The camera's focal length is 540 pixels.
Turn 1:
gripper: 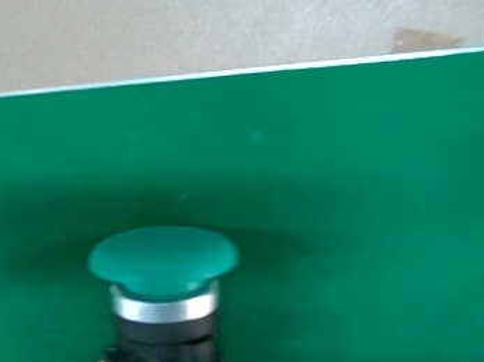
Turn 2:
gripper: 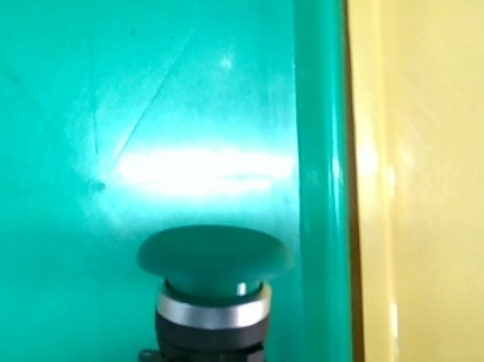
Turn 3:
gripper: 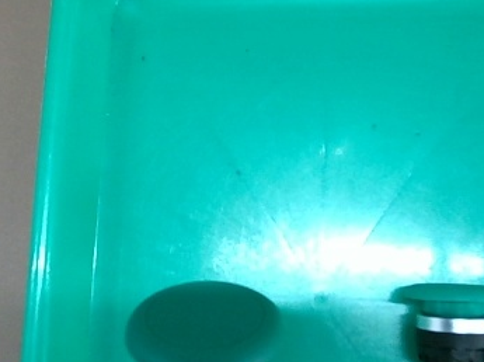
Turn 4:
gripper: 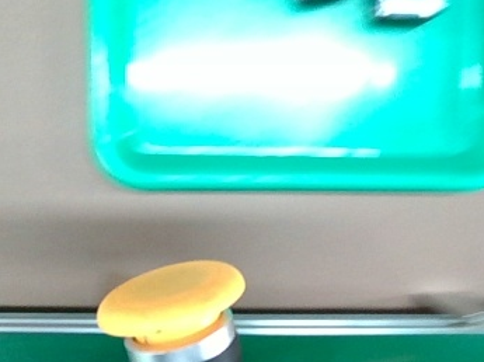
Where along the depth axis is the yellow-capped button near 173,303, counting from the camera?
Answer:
13.7 cm
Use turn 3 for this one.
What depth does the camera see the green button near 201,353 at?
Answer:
12.1 cm
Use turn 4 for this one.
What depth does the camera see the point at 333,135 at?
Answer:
34.2 cm
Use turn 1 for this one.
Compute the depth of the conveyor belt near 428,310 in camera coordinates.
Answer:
16.2 cm
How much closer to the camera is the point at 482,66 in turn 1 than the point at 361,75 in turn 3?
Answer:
10.4 cm
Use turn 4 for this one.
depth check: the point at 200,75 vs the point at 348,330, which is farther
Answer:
The point at 200,75
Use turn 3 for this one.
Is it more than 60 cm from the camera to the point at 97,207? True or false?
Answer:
False
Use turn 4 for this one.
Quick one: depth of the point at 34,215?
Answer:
33.3 cm
